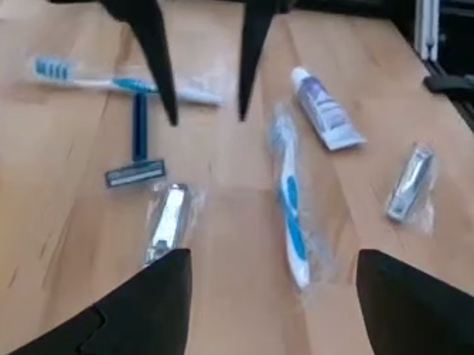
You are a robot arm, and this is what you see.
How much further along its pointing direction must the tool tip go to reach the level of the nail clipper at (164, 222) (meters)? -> 0.160 meters
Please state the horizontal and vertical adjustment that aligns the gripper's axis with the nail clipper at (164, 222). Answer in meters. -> 0.054 meters to the left / 0.056 meters down
